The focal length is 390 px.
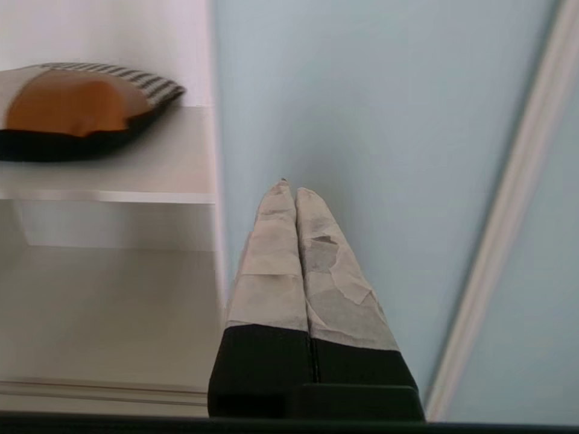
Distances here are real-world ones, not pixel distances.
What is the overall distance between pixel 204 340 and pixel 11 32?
0.78 metres

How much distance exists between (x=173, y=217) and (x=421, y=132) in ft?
2.45

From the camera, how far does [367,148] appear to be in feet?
1.45

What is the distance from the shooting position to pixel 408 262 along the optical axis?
518mm

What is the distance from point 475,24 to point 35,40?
860 millimetres

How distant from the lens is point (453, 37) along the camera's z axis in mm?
384

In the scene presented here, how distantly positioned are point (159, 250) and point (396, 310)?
0.72 m

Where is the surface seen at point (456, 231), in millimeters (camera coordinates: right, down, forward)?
(201, 17, 491)

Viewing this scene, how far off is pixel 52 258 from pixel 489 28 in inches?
43.23

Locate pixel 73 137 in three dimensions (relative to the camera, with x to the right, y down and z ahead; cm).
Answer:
(-31.1, -11.4, 53.5)

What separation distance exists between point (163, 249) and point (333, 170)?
0.75m

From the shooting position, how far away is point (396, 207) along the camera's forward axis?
0.48 metres

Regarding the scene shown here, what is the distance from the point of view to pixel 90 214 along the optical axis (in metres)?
1.02

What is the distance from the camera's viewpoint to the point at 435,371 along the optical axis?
2.007 ft

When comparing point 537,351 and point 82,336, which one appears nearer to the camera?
point 537,351

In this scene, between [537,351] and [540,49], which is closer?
[540,49]

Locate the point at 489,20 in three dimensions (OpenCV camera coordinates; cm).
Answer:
(18.4, -18.2, 37.6)

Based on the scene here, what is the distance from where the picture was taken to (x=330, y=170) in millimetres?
455

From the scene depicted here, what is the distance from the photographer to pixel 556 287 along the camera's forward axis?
526 mm

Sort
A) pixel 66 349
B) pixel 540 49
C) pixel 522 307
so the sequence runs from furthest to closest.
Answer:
1. pixel 66 349
2. pixel 522 307
3. pixel 540 49

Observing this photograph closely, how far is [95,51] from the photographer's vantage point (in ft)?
2.66

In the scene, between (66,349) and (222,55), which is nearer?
(222,55)

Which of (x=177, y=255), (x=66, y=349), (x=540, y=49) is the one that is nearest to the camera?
(x=540, y=49)
